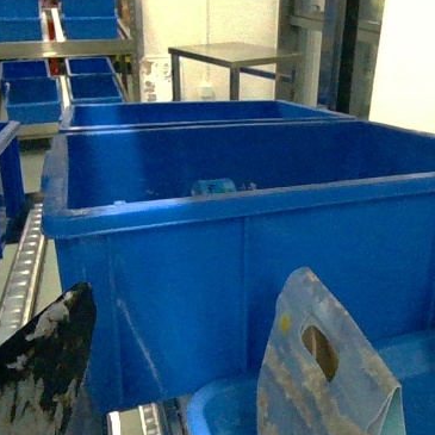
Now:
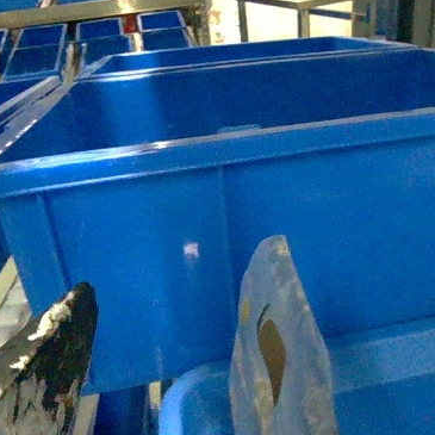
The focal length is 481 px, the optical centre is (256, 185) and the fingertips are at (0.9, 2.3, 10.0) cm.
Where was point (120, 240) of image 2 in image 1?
[164, 275]
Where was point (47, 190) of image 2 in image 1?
[114, 232]
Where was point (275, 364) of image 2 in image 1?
[323, 354]
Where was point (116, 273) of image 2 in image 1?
[156, 303]
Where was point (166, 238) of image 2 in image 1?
[199, 275]
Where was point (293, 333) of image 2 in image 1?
[340, 330]
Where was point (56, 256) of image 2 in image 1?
[114, 289]
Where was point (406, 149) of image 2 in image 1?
[376, 206]
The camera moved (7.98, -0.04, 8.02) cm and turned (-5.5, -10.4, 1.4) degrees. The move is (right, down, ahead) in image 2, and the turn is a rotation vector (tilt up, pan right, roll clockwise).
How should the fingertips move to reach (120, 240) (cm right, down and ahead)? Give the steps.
Match in image 1: (164, 275)
Lens distortion: small
With the camera's turn undone = (164, 275) rotated by (5.5, 10.4, -1.4) degrees = (255, 228)
Disparity in x = 255 - 120 = 135 px
Pixels from centre = 255 - 256 = -1 px
Depth = (focal length * move right - pixels from centre * move ahead) / disparity = (481 * 7.98 - (-1) * 8.02) / 135 = (3838.38 - (-8.02)) / 135 = 3846.4 / 135 = 28.5 cm
Right of the camera = (x - centre x) * depth / focal length = (120 - 256) * 28.5 / 481 = -8.1 cm
Down from the camera = (y - centre y) * depth / focal length = (240 - 185) * 28.5 / 481 = 3.3 cm
From the fingertips = (right, down, depth) - fingertips = (-8.1, 3.3, 28.5) - (0.9, 2.3, 10.0) = (-9.0, 1.0, 18.5) cm
Would the fingertips close on that exact spot? no
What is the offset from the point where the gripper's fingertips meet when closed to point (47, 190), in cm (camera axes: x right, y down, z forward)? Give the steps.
Match in image 1: (114, 232)
Lens distortion: small
With the camera's turn undone = (114, 232) rotated by (5.5, 10.4, -1.4) degrees = (206, 187)
Disparity in x = 206 - 47 = 159 px
Pixels from centre = 206 - 256 = -50 px
Depth = (focal length * move right - pixels from centre * move ahead) / disparity = (481 * 7.98 - (-50) * 8.02) / 159 = (3838.38 - (-401)) / 159 = 4239.38 / 159 = 26.7 cm
Right of the camera = (x - centre x) * depth / focal length = (47 - 256) * 26.7 / 481 = -11.6 cm
Down from the camera = (y - centre y) * depth / focal length = (190 - 185) * 26.7 / 481 = 0.3 cm
From the fingertips = (right, down, depth) - fingertips = (-11.6, 0.3, 26.7) - (0.9, 2.3, 10.0) = (-12.5, -2.0, 16.7) cm
Would the fingertips close on that exact spot? no
